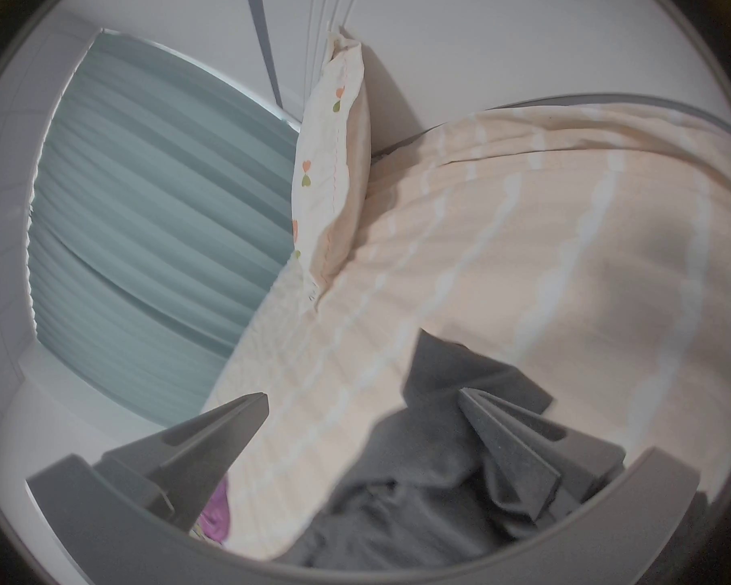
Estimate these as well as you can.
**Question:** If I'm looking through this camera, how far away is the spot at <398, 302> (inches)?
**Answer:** The spot at <398, 302> sits about 7.9 in away.

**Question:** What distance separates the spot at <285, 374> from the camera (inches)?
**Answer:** I'd say 12.5 in.

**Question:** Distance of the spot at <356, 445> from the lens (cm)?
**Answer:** It's roughly 14.7 cm from the lens.

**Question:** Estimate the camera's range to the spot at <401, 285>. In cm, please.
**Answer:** It's 21.0 cm away.

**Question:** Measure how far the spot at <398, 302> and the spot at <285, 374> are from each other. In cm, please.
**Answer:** They're about 23.6 cm apart.

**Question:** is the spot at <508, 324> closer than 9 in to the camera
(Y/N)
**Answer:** Y.

